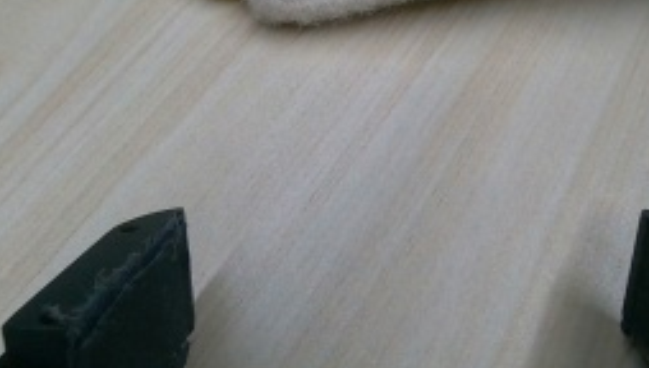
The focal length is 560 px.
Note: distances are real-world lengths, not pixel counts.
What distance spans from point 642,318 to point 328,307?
5.4cm

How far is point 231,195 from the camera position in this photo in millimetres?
118

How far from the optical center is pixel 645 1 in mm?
141

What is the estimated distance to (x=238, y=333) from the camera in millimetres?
103

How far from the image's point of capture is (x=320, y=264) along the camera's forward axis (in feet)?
0.359

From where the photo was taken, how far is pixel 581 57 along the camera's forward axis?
13.3 cm

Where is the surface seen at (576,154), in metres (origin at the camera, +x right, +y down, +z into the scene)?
(0.055, -0.006, 0.119)

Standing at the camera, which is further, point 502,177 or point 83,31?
point 83,31

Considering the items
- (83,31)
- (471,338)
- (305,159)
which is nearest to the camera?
(471,338)

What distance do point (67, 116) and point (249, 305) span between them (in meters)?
0.064

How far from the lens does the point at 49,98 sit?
13.4 centimetres

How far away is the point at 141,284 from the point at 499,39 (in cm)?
10.5

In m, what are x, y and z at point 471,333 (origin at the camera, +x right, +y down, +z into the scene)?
(0.027, 0.028, 0.101)

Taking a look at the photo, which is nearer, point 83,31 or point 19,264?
point 19,264

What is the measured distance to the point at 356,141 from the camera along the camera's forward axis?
0.124 metres

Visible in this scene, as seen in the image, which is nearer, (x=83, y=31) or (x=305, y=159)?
(x=305, y=159)

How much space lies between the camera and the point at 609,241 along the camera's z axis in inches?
4.26

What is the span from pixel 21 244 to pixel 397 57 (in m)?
0.092

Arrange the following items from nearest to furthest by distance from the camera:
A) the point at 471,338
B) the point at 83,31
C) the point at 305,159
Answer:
the point at 471,338 < the point at 305,159 < the point at 83,31

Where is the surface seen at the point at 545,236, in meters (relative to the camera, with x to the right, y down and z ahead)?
(0.045, 0.011, 0.110)

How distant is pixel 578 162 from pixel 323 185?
0.184 feet

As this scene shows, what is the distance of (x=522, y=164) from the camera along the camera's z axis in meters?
0.118
